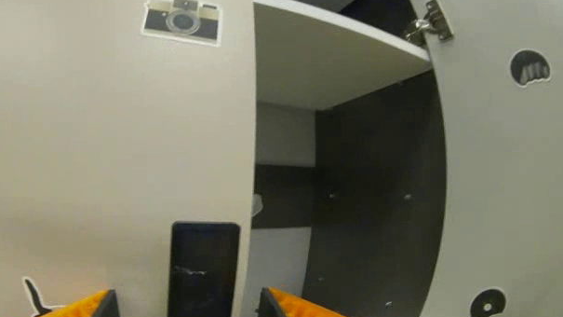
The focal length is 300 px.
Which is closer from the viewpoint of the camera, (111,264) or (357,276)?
(111,264)

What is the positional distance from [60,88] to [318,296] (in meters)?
0.538

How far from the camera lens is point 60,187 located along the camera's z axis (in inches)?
4.73

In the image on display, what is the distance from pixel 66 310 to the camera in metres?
0.090

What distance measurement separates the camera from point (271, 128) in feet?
1.698

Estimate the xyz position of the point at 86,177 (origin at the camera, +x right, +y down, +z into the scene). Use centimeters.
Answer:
(-9.8, 1.2, 12.7)

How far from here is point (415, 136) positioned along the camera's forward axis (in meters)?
0.348

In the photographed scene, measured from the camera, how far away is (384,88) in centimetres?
39.6

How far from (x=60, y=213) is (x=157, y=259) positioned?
6.0 cm

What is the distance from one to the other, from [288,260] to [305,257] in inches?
1.52

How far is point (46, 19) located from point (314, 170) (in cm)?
49.8

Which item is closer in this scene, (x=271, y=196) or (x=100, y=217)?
(x=100, y=217)

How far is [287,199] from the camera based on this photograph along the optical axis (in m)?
0.536

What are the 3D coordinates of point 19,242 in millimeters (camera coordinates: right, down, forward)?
(-132, 54, 105)

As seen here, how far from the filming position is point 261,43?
270 millimetres

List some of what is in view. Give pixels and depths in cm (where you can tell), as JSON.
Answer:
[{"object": "dark upright handle", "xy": [201, 312]}, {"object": "shelf", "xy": [331, 56], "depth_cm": 30.0}]

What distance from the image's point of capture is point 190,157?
0.156 metres

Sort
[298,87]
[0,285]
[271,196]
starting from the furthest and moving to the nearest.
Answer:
1. [271,196]
2. [298,87]
3. [0,285]
